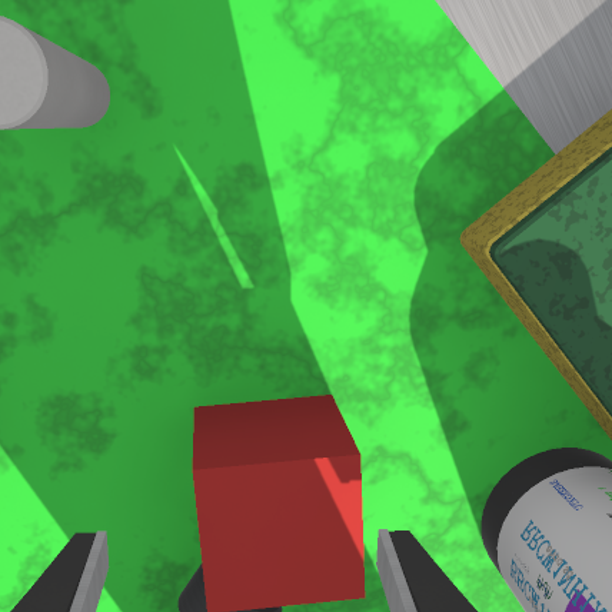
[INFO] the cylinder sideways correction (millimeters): 38 left
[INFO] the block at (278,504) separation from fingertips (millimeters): 19
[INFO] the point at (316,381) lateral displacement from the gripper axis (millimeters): 25 right
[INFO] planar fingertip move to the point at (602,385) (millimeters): 104 right / 30 up
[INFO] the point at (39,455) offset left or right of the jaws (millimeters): 67 left
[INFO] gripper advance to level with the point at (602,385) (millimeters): 36
